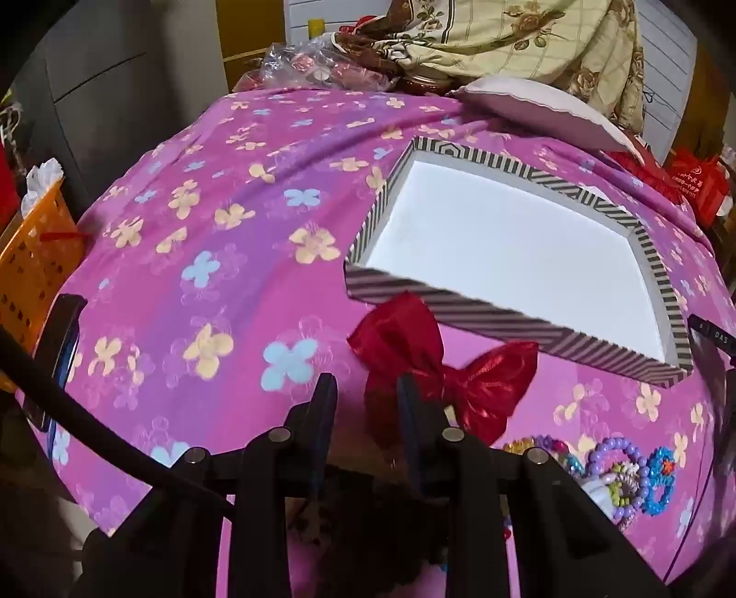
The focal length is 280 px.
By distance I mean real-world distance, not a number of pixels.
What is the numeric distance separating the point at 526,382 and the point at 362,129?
0.37 meters

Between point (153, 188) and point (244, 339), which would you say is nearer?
point (244, 339)

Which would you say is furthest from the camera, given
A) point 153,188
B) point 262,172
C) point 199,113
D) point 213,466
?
point 199,113

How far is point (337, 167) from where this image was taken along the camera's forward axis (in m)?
0.31

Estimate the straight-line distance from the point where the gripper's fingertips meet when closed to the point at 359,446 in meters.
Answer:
0.05

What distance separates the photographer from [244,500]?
1.99 inches

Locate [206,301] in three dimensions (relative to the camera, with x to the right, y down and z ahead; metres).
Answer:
(-0.129, -0.006, 0.200)

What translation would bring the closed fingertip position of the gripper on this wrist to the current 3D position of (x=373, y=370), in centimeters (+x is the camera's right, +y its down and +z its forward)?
(0.3, 0.1, 3.0)

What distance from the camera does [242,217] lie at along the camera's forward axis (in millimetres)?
255

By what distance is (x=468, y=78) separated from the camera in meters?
0.57

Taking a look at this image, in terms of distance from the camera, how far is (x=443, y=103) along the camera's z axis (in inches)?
18.01

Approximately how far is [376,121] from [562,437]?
447 mm

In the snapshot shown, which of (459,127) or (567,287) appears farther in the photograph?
(459,127)

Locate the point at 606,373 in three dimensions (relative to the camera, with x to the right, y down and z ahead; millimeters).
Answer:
(195, 53, 165)

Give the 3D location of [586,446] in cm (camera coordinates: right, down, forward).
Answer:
(15.3, 9.7, 13.6)

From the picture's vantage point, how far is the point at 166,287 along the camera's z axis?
207 millimetres

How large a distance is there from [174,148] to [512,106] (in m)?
0.64

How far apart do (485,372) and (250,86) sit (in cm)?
100.6

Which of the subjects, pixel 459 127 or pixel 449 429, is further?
pixel 459 127

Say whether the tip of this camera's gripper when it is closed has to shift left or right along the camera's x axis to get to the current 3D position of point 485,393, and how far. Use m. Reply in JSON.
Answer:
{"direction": "right", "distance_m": 0.066}

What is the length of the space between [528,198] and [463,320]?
0.726 feet

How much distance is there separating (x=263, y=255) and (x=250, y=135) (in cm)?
32.8

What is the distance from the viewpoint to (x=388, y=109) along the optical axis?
0.44 m

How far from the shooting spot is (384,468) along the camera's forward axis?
0.459ft

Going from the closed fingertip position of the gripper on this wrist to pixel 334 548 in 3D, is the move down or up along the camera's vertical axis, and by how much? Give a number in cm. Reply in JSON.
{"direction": "down", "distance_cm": 9.0}

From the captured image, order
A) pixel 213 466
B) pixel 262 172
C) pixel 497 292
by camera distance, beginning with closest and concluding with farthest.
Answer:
pixel 213 466, pixel 497 292, pixel 262 172

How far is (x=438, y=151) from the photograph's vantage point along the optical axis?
11.69 inches
